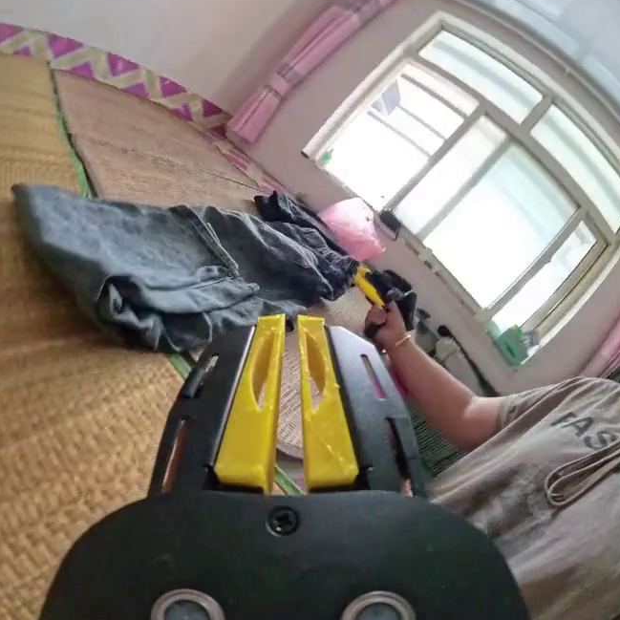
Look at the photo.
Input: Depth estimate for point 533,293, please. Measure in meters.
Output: About 1.444 m.
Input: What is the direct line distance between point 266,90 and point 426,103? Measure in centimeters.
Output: About 117.1 cm.
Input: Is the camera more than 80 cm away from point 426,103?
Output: Yep.
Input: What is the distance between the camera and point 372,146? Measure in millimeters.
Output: About 1711 mm.
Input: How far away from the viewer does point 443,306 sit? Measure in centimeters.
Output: About 159.4 cm.
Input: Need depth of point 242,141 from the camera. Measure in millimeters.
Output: About 1858 mm.
